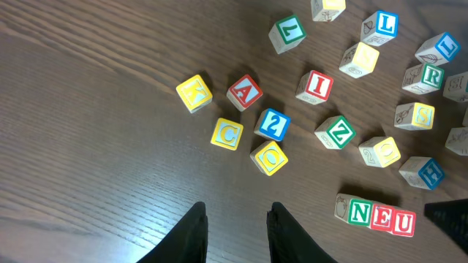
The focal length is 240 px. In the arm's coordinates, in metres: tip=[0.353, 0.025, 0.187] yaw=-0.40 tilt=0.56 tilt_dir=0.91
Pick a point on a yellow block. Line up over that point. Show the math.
Yellow block: at (270, 157)
Where the gripper would land: (208, 171)
Error right in the image: about 0.069 m
Error up in the image: about 0.019 m
Image right, in the arm's axes = (cos(yaw), sin(yaw)) = (cos(-0.40), sin(-0.40)) = (0.921, -0.389)
Image up, in the arm's axes = (-sin(yaw), cos(yaw)) = (0.389, 0.921)
Move = error right * image right + error up * image up = 0.069 * (0.921, -0.389) + 0.019 * (0.389, 0.921) = (0.071, -0.009) m
New position = tip + move = (0.353, 0.025) + (0.071, -0.009) = (0.424, 0.016) m
Length of the move = sqrt(0.071^2 + (-0.009)^2) = 0.072 m
Lined up before the move (within 0.02 m)? 0.072 >= 0.02, so no
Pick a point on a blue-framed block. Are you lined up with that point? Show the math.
Blue-framed block: at (283, 120)
Where the gripper would land: (208, 171)
Error right in the image: about 0.082 m
Error up in the image: about 0.062 m
Image right, in the arm's axes = (cos(yaw), sin(yaw)) = (cos(-0.40), sin(-0.40)) = (0.921, -0.389)
Image up, in the arm's axes = (-sin(yaw), cos(yaw)) = (0.389, 0.921)
Move = error right * image right + error up * image up = 0.082 * (0.921, -0.389) + 0.062 * (0.389, 0.921) = (0.100, 0.025) m
New position = tip + move = (0.353, 0.025) + (0.100, 0.025) = (0.453, 0.050) m
Length of the move = sqrt(0.100^2 + 0.025^2) = 0.103 m
Lined up (within 0.02 m)? 0.103 >= 0.02, so no
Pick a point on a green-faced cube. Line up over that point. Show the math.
Green-faced cube: at (287, 35)
Where the gripper would land: (208, 171)
Error right in the image: about 0.087 m
Error up in the image: about 0.163 m
Image right, in the arm's axes = (cos(yaw), sin(yaw)) = (cos(-0.40), sin(-0.40)) = (0.921, -0.389)
Image up, in the arm's axes = (-sin(yaw), cos(yaw)) = (0.389, 0.921)
Move = error right * image right + error up * image up = 0.087 * (0.921, -0.389) + 0.163 * (0.389, 0.921) = (0.144, 0.116) m
New position = tip + move = (0.353, 0.025) + (0.144, 0.116) = (0.497, 0.141) m
Length of the move = sqrt(0.144^2 + 0.116^2) = 0.185 m
Lined up before the move (within 0.02 m)? 0.185 >= 0.02, so no
